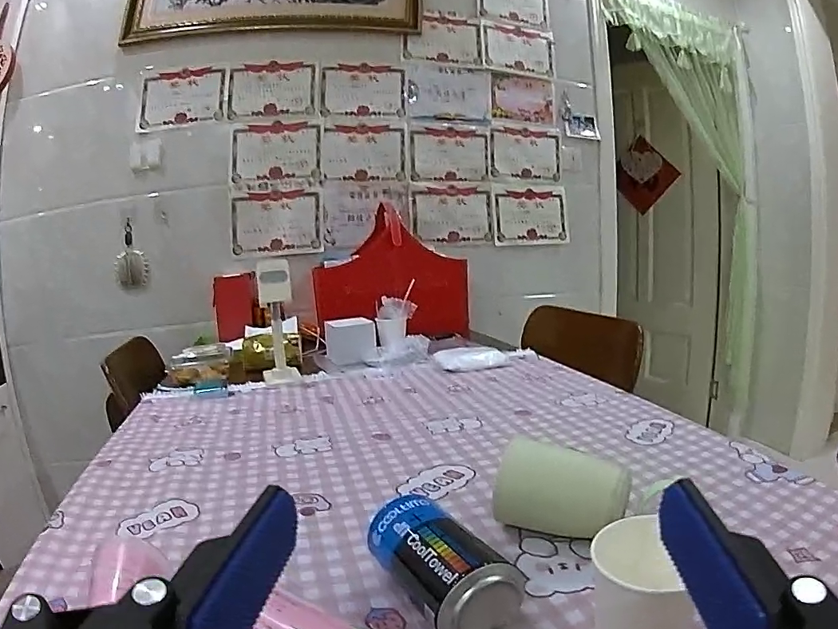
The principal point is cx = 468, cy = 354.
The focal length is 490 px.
**Question:** Give the pale green bottle's coordinates in the camera frame, in millimetres, with axes x right, y down, z forward.
**Answer:** (70, 106, 376)

